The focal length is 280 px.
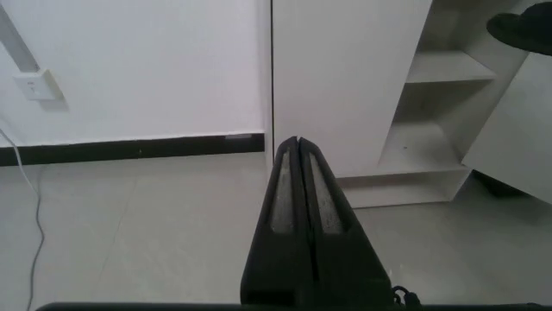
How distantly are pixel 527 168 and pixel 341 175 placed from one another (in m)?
0.434

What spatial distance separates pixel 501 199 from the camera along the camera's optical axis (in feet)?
2.833

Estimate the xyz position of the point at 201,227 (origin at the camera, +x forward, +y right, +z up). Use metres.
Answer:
(0.778, -0.199, -0.189)

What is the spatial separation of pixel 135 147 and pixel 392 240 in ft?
2.730

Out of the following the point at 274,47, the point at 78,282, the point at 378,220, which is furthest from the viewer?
the point at 378,220

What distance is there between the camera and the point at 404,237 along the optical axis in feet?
2.530

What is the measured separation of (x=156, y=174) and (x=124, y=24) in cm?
43.7

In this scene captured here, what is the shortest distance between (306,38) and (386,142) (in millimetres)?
449

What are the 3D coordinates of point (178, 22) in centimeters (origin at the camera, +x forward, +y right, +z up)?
(70.9, -24.0, 34.5)

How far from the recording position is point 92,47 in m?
0.725

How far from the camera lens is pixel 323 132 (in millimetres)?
617

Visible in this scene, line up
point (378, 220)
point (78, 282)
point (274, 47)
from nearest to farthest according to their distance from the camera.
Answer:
1. point (274, 47)
2. point (78, 282)
3. point (378, 220)

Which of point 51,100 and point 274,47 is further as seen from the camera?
point 51,100

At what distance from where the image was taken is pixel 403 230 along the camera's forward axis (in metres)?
0.786

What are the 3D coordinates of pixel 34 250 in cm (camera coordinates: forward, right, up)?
(72.5, -61.9, -23.7)

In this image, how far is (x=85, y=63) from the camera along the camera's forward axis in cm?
74.8

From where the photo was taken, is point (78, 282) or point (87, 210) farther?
point (87, 210)

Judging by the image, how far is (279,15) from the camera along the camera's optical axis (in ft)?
1.471

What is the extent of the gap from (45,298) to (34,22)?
651mm

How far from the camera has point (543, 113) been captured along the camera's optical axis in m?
0.576

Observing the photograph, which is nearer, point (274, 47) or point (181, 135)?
point (274, 47)

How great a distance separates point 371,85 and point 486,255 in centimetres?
57.8

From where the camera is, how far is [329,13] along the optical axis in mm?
455
